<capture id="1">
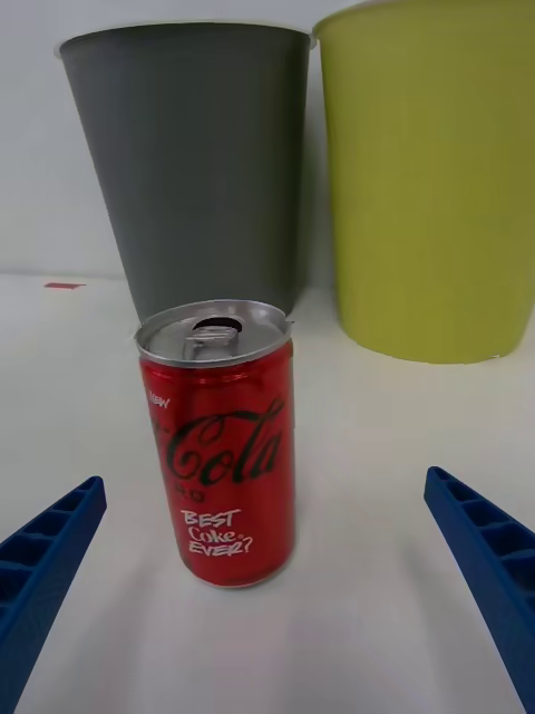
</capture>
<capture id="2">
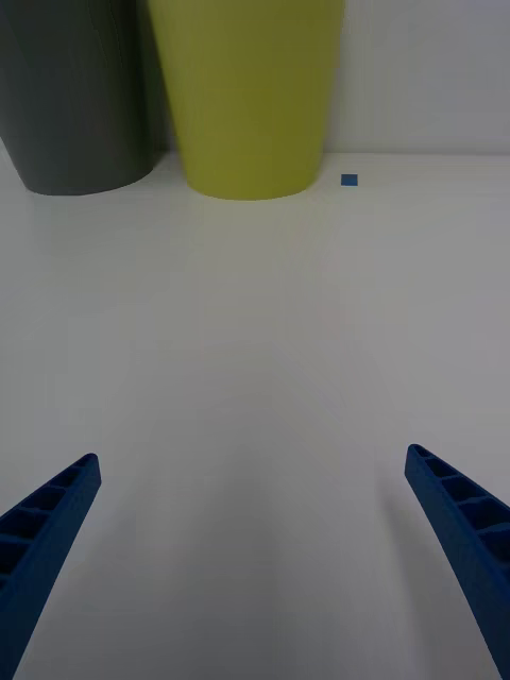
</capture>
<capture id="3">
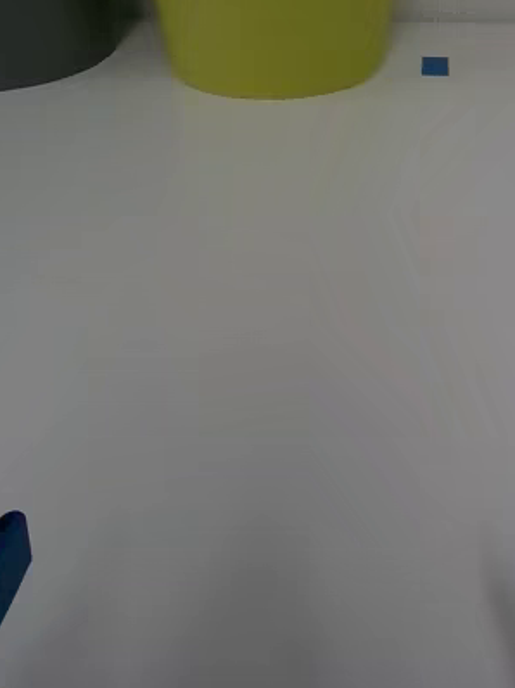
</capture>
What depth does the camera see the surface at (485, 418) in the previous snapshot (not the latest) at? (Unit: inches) 8.3
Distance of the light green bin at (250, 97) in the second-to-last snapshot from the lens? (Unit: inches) 14.7
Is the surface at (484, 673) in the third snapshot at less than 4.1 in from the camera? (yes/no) no
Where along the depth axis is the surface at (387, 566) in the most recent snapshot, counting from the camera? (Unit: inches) 7.3
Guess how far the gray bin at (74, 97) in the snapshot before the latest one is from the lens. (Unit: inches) 15.9
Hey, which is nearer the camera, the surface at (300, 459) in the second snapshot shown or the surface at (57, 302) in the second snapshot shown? surface at (300, 459) in the second snapshot shown
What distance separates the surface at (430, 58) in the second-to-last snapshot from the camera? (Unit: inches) 18.8
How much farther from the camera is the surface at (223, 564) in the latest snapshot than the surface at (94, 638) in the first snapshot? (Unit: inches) 1.3
